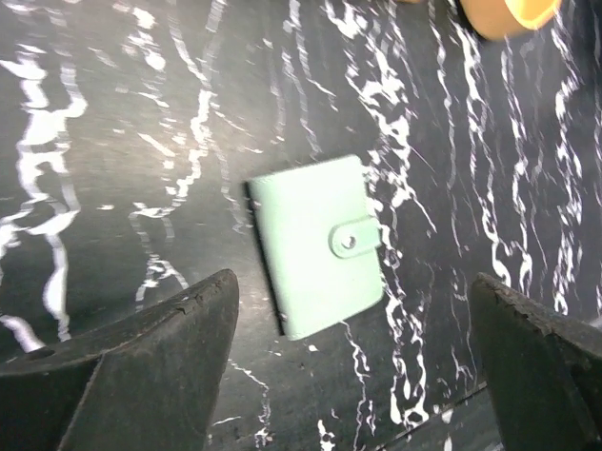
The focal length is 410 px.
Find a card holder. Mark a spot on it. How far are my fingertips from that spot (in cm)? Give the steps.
Where the fingertips would meet: pixel (352, 281), depth ~ 14.9 cm
Card holder: pixel (317, 225), depth ~ 25.9 cm
Forward = object depth - fingertip depth = 25.9 - 14.9 = 11.0 cm
Right of the fingertips ~ -2.4 cm
Down from the fingertips ~ -2.2 cm
Total distance = sqrt(forward**2 + right**2 + down**2) = sqrt(11.0**2 + (-2.4)**2 + (-2.2)**2) = 11.5 cm
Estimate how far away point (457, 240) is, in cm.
36.3
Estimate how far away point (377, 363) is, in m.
0.314
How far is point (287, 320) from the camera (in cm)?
25.7
